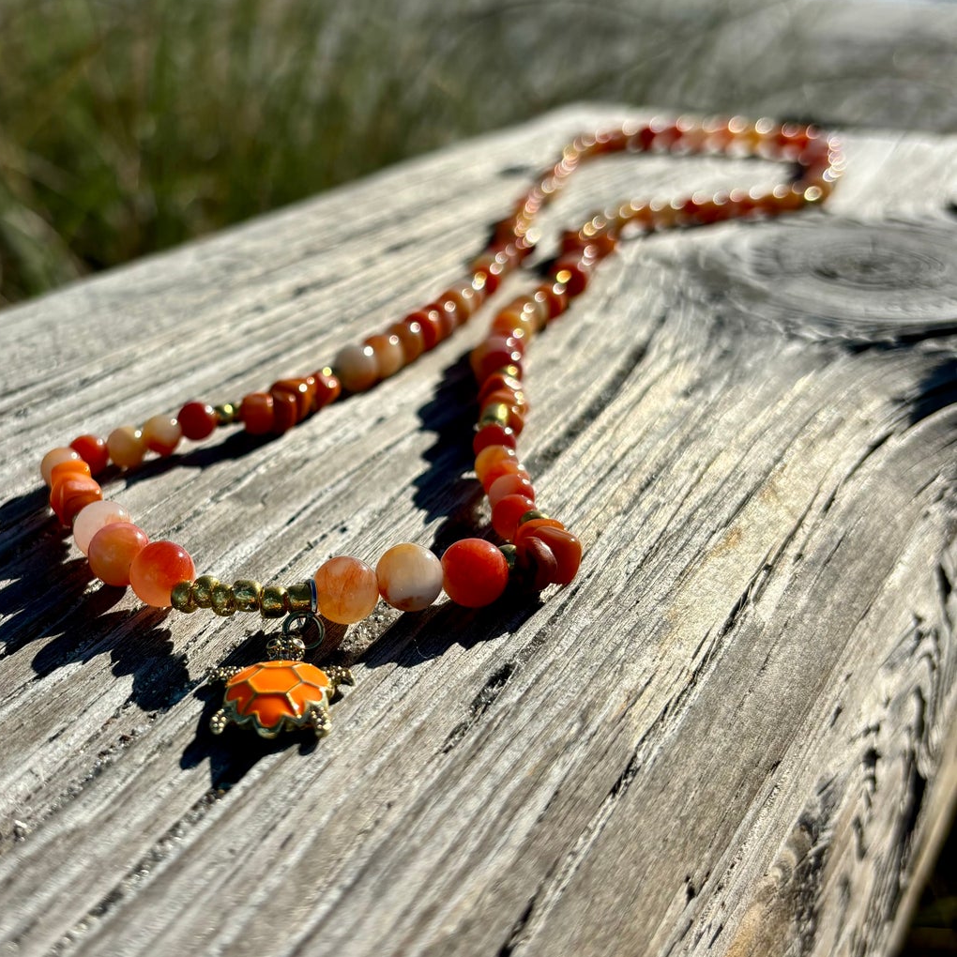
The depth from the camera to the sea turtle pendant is 23.1 centimeters.
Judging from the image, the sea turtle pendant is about 1.8 centimeters long.
